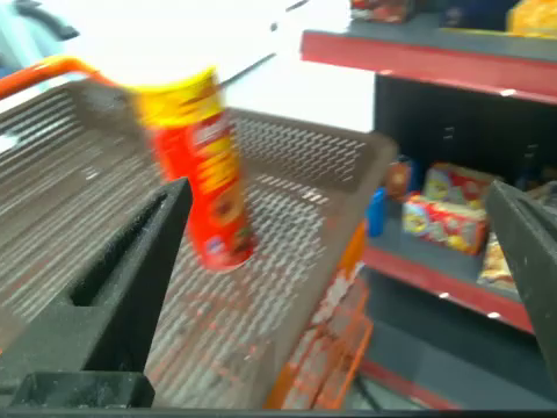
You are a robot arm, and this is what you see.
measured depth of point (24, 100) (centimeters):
58.3
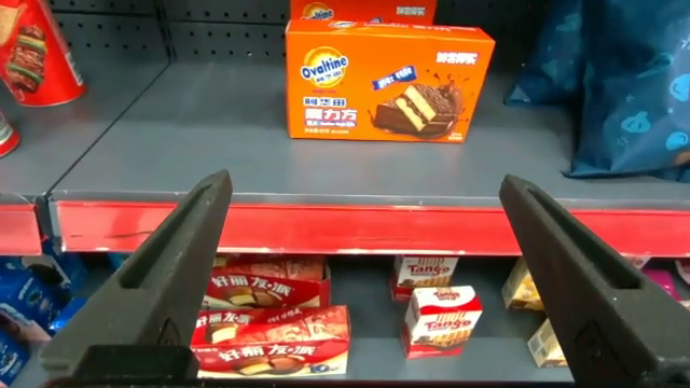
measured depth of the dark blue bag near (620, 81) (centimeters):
30.8
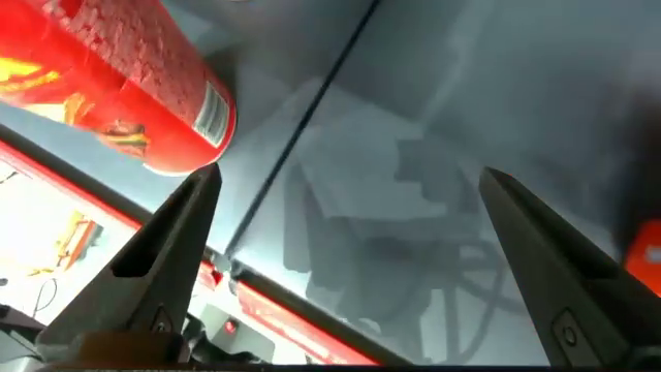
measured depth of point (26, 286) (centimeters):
108.9
